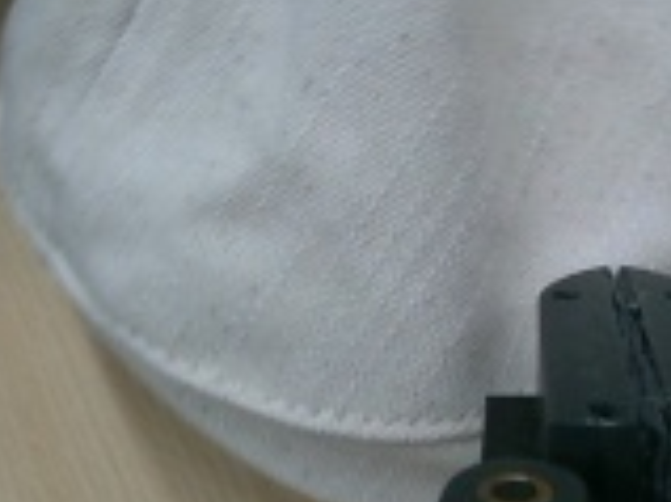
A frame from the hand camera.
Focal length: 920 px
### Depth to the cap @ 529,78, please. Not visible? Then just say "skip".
~13.1 centimetres

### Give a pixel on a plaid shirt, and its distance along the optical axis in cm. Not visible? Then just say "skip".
skip

